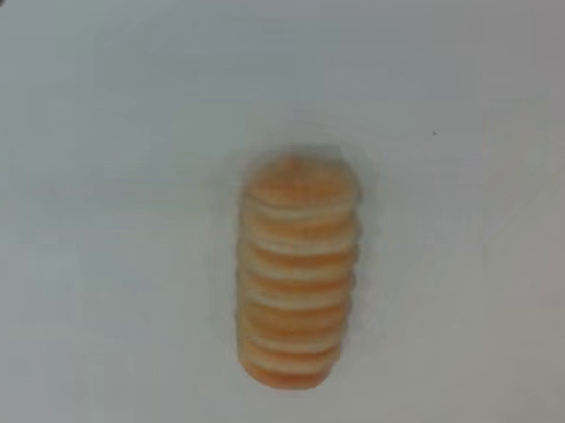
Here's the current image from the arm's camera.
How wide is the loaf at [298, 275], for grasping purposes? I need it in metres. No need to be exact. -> About 0.06m
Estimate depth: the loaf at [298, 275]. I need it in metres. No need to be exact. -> About 0.47m
